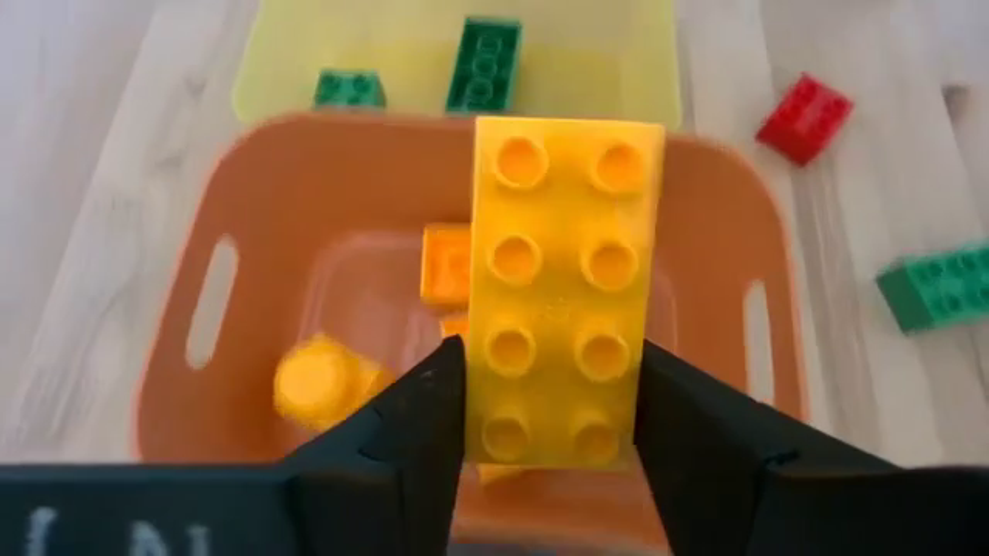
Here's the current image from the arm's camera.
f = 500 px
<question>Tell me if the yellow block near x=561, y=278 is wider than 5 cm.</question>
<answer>No</answer>
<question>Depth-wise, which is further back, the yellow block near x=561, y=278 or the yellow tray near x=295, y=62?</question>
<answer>yellow tray</answer>
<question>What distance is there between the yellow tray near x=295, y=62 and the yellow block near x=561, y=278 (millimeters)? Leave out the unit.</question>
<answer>268</answer>
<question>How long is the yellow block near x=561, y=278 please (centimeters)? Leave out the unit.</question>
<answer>6.4</answer>
